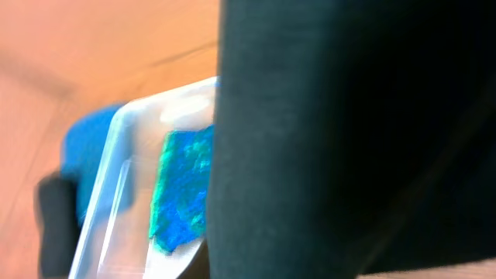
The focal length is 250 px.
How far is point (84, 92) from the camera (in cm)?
89.4
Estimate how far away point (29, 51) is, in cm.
71.4
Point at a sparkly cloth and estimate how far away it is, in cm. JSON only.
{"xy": [180, 193], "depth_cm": 46.0}
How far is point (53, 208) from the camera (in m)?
0.56
